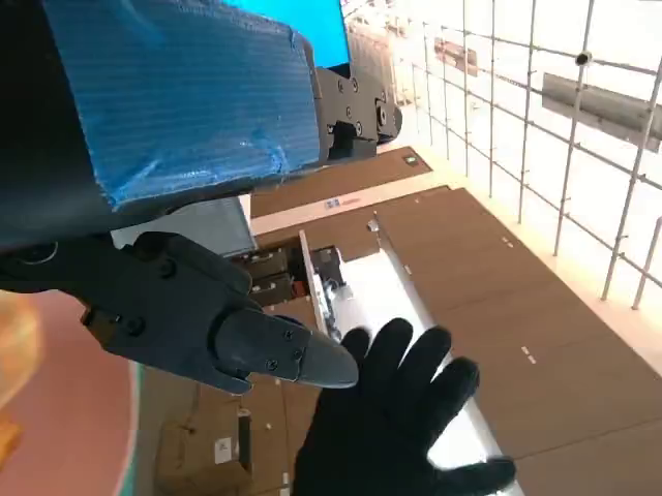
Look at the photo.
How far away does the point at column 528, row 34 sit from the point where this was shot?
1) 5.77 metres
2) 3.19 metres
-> 2)
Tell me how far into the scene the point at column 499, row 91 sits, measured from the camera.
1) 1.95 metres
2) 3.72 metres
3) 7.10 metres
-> 2)
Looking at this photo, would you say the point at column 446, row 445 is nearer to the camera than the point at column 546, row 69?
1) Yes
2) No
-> 1)
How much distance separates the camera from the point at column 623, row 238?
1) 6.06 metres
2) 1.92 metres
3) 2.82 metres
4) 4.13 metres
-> 3)
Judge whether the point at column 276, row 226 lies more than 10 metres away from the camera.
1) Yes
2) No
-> 2)
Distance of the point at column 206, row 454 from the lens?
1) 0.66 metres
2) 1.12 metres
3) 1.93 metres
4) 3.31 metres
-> 3)
